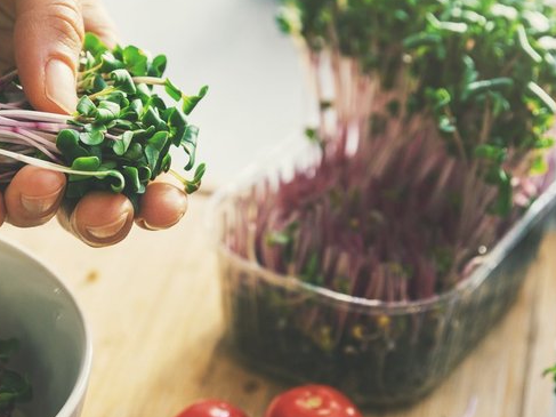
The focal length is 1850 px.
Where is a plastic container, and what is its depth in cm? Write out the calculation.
Location: (364, 325)
Edges: (227, 322), (518, 289)
Span in the image = sqrt((518 - 227)^2 + (322 - 289)^2) = 293 px
Physical span ≈ 10.0 cm
Depth = focal length * physical span / span in the image = 1850 * 10.0 / 293 = 63.1 cm
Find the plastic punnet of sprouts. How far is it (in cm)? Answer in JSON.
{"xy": [418, 117], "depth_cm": 64.7}
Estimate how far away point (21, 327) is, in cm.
59.4
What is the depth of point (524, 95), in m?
0.616
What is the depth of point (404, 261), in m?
0.637
